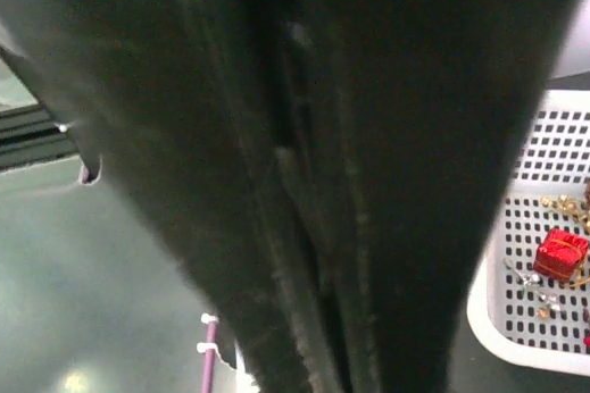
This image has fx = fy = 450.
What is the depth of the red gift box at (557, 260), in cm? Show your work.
Physical size ~ 4.6 cm
Endpoints: (549, 278), (571, 233)
Apparent size = sqrt((571 - 549)**2 + (278 - 233)**2) = 50 px
Depth = focal length * physical size / apparent size = 450 * 4.6 / 50 = 41.4 cm
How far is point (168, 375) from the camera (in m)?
0.41
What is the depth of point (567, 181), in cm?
47.5
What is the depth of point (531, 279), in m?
0.42
